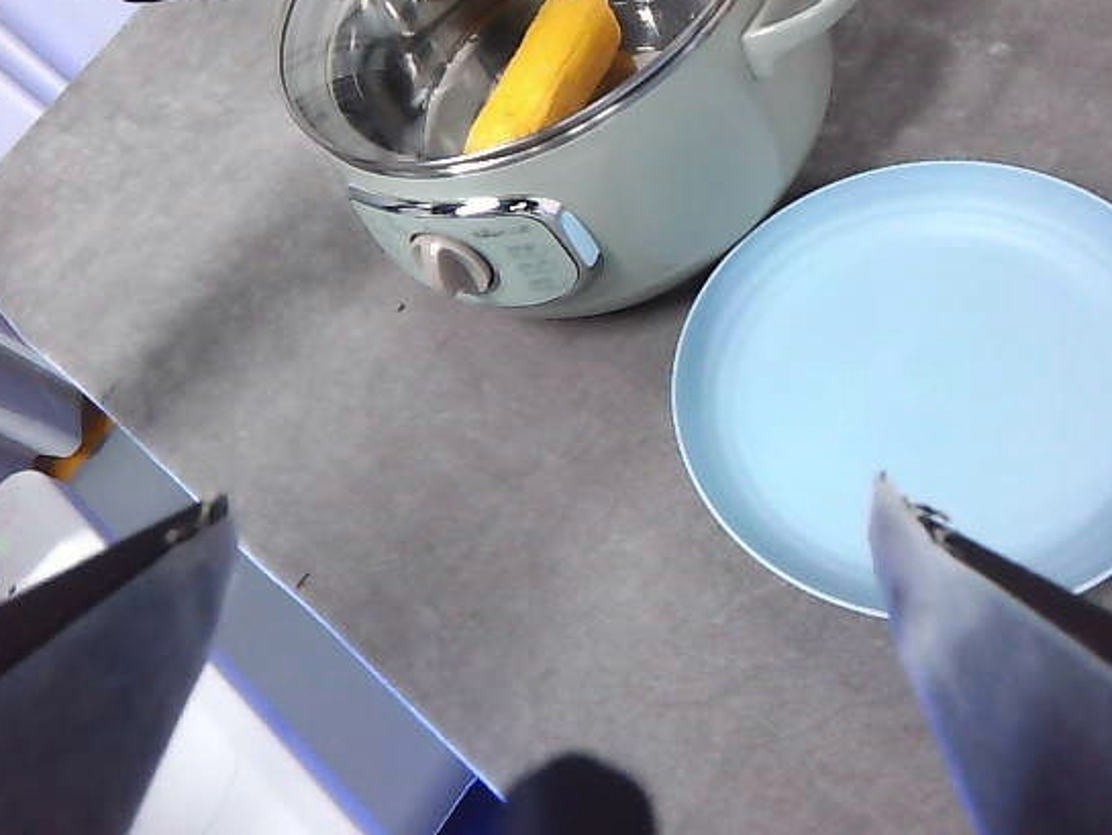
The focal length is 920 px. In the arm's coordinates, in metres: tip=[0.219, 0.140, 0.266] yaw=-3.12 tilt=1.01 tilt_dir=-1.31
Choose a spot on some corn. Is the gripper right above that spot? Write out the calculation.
Corn: pixel (541, 70)
Where the gripper would land: (799, 792)
Offset right in the image ≈ -0.068 m
Offset up in the image ≈ 0.306 m
Image right, in the arm's axes = (cos(yaw), sin(yaw)) = (cos(-3.12), sin(-3.12)) = (-1.000, -0.022)
Image up, in the arm's axes = (-sin(yaw), cos(yaw)) = (0.022, -1.000)
Move = offset right * image right + offset up * image up = -0.068 * (-1.000, -0.022) + 0.306 * (0.022, -1.000) = (0.075, -0.305) m
New position = tip + move = (0.219, 0.140) + (0.075, -0.305) = (0.294, -0.165) m
Distance to move = sqrt(0.075^2 + (-0.305)^2) = 0.314 m
Lined up (within 0.02 m)? 0.314 >= 0.02, so no
